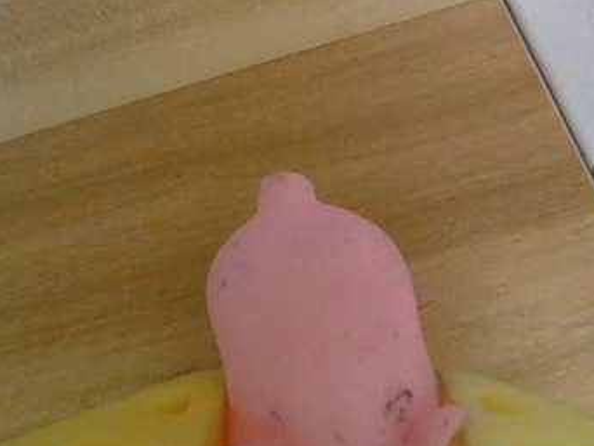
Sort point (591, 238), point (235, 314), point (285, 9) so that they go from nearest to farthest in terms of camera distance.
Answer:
1. point (235, 314)
2. point (591, 238)
3. point (285, 9)

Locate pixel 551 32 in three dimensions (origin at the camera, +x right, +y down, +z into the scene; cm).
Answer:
(11.4, -8.6, 29.5)

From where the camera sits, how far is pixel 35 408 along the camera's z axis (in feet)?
0.35

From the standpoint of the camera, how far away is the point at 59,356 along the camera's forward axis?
0.11 metres

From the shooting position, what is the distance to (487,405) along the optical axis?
81mm

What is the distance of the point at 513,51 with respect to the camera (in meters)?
0.11

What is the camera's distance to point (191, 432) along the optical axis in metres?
0.07

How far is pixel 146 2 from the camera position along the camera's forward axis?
0.13 meters

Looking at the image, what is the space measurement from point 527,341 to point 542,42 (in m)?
0.23

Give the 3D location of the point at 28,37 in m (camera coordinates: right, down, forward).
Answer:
(-0.051, -0.035, 0.129)

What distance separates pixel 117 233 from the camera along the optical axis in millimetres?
114

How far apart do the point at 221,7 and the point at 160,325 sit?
5.9cm

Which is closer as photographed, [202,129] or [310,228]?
[310,228]

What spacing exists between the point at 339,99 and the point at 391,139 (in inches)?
0.47

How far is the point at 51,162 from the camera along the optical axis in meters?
0.12

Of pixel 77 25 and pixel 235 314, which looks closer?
pixel 235 314

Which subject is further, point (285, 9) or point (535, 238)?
point (285, 9)

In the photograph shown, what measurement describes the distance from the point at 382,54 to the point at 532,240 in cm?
4.1

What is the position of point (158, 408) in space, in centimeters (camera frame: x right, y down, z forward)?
(-1.6, 2.1, 8.1)

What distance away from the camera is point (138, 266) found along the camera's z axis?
0.369 ft

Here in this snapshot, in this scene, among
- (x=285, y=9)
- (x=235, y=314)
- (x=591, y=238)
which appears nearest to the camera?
(x=235, y=314)

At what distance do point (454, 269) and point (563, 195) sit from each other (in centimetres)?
2.1
